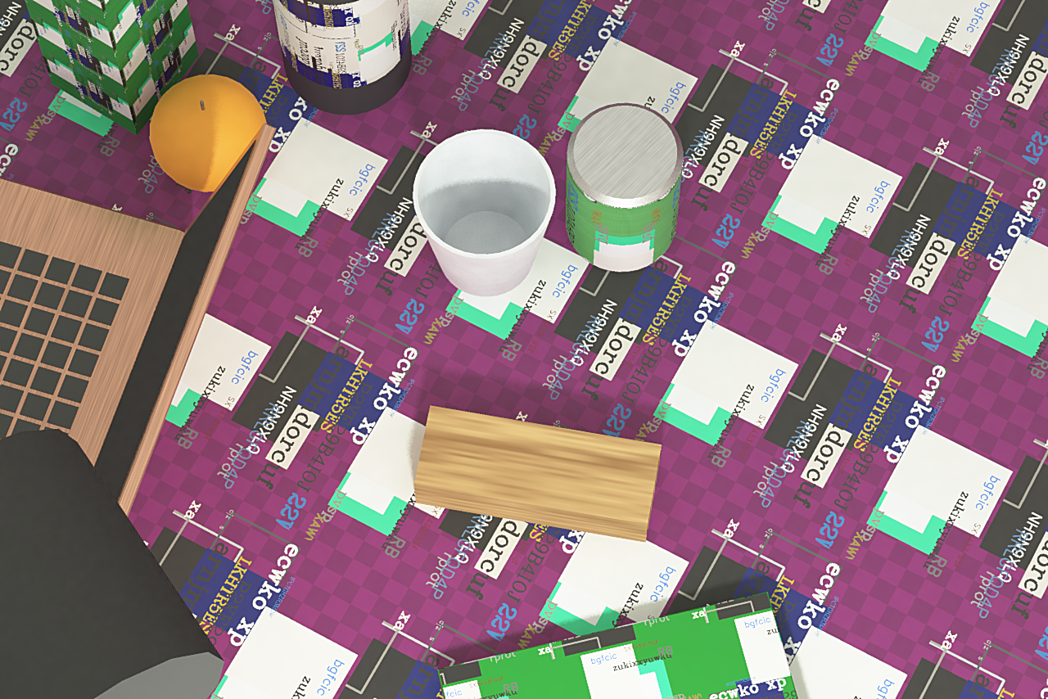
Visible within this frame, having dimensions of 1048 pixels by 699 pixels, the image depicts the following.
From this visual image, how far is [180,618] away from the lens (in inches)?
49.19

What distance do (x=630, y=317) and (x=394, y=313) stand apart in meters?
0.16

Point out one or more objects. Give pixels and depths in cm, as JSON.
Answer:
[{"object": "cup", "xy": [485, 209], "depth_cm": 202.7}, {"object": "can", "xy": [623, 187], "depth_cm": 191.9}]

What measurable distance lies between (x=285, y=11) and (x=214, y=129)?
0.301ft

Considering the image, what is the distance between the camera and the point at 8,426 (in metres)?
1.96

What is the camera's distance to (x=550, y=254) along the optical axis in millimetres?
2022

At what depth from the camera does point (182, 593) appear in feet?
6.34

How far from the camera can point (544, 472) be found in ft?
6.32

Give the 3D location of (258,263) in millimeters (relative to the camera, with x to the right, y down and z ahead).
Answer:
(-177, -57, 2020)

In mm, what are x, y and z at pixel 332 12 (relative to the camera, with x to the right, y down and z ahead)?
(-121, -214, 1926)

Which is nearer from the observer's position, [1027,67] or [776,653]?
[776,653]

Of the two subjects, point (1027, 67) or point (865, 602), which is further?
point (1027, 67)

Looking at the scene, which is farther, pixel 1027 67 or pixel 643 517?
pixel 1027 67

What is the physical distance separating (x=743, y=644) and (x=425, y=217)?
0.34 metres

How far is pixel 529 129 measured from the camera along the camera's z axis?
6.746 feet

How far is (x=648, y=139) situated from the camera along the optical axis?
6.336 feet

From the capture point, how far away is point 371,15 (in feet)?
6.38

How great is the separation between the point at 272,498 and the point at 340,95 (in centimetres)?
28.0
